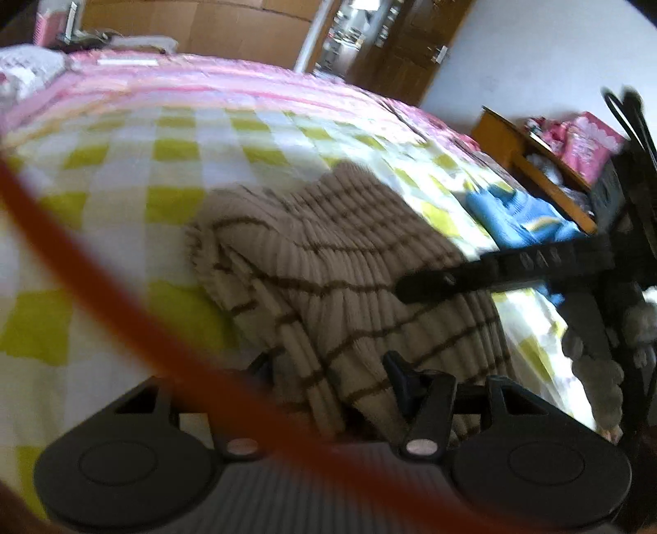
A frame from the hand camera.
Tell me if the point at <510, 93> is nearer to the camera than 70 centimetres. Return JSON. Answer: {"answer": false}
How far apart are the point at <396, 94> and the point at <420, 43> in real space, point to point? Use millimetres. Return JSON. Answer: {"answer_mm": 589}
